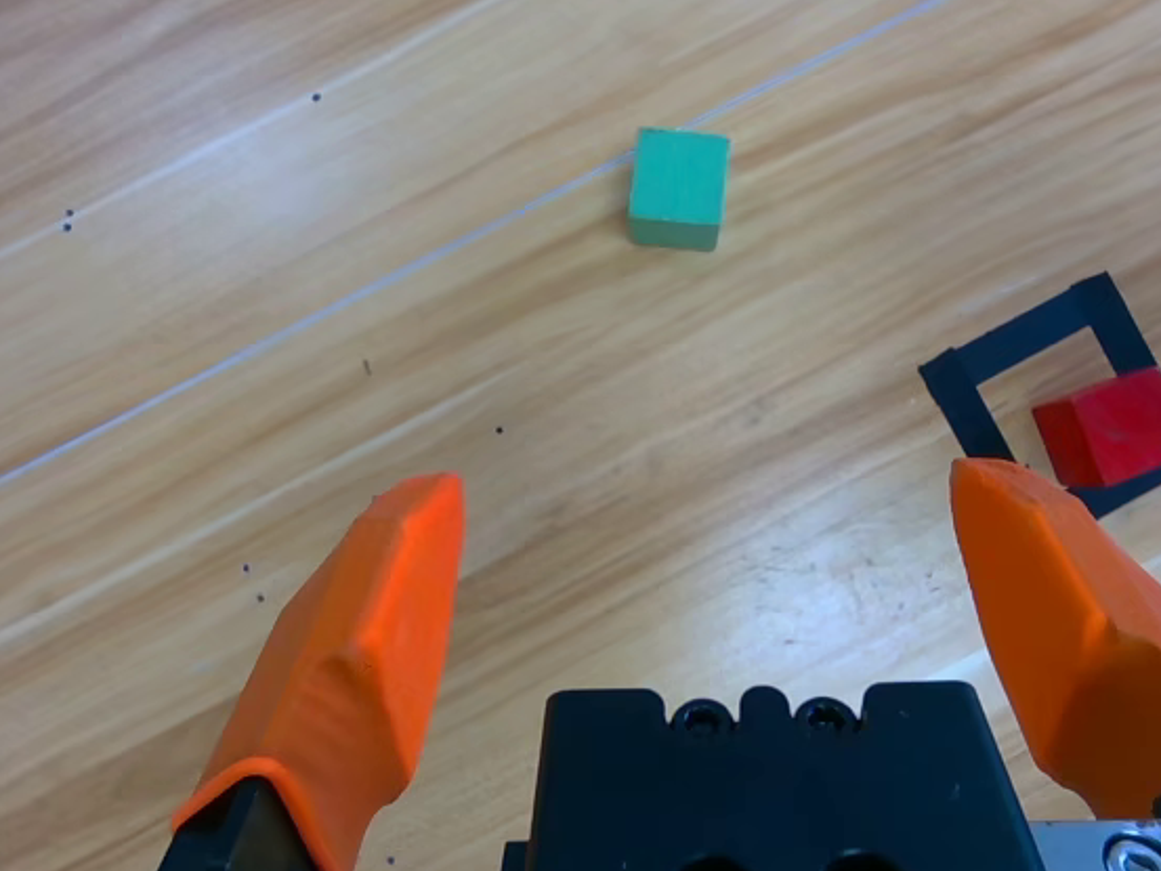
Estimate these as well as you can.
**To slip past the red cube at pixel 1117,429 without contact, should the gripper travel along the right or left part of the frame?**
Left.

**Which side should I shove the red cube at pixel 1117,429 from, right or left, so it slides out of the frame across the more distant side edge?**
Right.

